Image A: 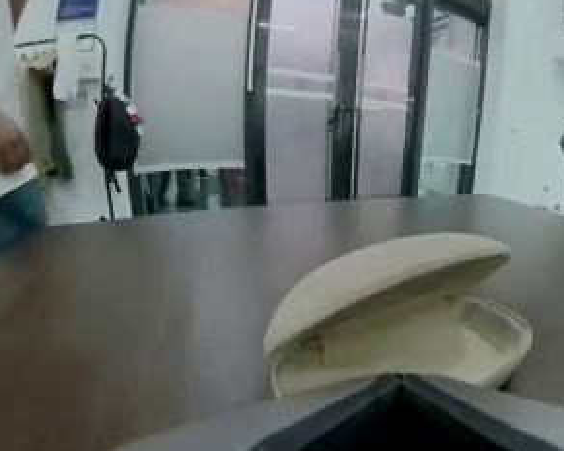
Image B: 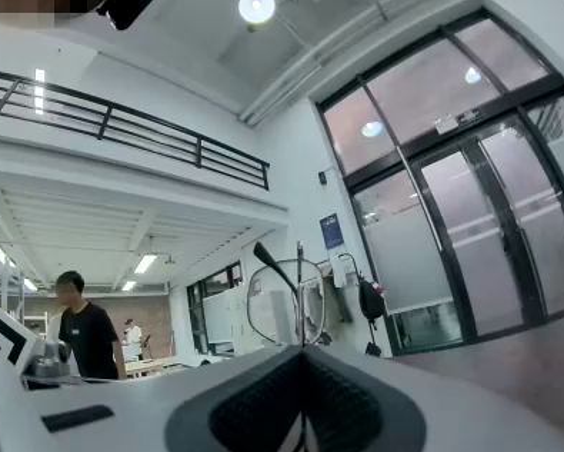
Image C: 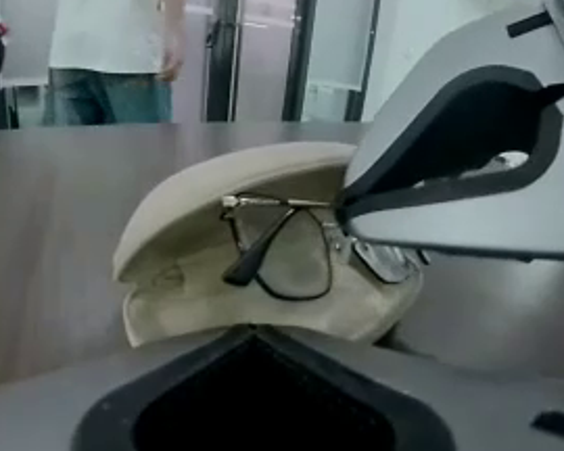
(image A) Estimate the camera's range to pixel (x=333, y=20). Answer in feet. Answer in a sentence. The camera is 7.2 feet from pixel (x=333, y=20).
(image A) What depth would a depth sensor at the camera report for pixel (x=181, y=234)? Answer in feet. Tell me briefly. Maybe 1.6 feet.
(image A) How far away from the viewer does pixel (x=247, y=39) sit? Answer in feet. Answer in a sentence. It's roughly 7.1 feet from the lens.
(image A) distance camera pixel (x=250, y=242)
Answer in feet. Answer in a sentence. The depth is 1.4 feet.
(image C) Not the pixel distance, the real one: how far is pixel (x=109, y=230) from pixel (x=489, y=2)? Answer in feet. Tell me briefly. About 17.0 feet, straight-line.
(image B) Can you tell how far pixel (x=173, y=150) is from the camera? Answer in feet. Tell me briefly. Roughly 9.2 feet.
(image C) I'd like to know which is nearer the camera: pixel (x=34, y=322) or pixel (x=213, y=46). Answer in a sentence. Pixel (x=34, y=322) is in front.
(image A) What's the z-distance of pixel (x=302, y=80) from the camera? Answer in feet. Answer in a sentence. The depth is 7.7 feet.
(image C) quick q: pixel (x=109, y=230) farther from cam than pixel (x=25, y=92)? no
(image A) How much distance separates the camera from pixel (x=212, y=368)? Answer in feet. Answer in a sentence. I'd estimate 0.7 feet.
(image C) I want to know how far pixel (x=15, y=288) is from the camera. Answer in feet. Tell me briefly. Estimated at 0.5 feet.
